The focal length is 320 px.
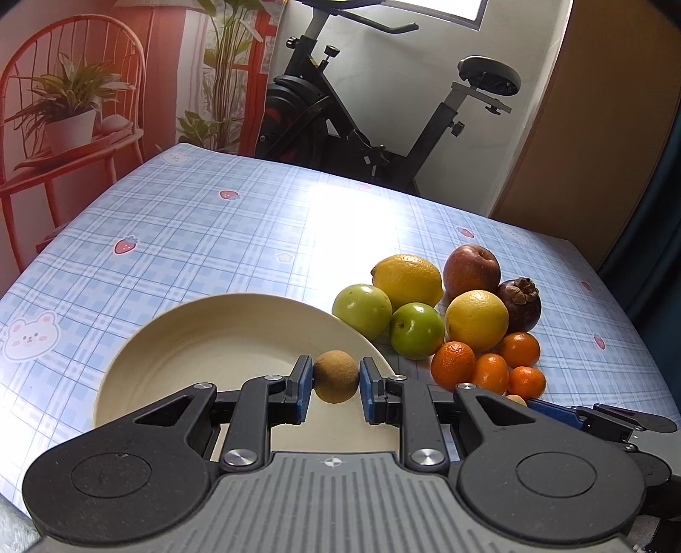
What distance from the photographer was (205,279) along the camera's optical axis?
27.2cm

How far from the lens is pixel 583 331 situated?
13.41 inches

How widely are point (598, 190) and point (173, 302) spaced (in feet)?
2.622

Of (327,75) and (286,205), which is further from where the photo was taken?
(327,75)

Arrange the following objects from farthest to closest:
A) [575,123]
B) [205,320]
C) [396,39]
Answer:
[396,39] > [575,123] > [205,320]

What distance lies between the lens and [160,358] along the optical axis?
19.3cm

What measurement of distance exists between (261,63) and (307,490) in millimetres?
1173

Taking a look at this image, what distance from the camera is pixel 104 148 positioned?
1.914ft

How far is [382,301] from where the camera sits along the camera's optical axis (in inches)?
9.35

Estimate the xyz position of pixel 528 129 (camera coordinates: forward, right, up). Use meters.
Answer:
(0.541, 0.432, 0.354)

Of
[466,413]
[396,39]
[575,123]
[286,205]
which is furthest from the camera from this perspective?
[396,39]

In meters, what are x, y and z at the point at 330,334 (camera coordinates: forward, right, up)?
(0.231, -0.002, -0.033)

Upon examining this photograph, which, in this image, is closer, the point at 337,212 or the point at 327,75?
the point at 337,212

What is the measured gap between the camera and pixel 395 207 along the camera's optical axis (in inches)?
18.34

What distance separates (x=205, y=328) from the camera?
220 millimetres

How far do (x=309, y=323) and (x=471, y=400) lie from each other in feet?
0.531

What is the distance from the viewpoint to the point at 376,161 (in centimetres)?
86.4

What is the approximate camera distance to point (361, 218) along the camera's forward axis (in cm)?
41.2

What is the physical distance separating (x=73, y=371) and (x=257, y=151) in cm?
122.6

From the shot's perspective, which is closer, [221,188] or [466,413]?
[466,413]

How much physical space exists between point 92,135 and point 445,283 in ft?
2.652

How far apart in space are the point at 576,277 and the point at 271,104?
3.797ft

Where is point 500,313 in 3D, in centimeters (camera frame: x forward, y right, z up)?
(25.0, 14.5, -2.1)
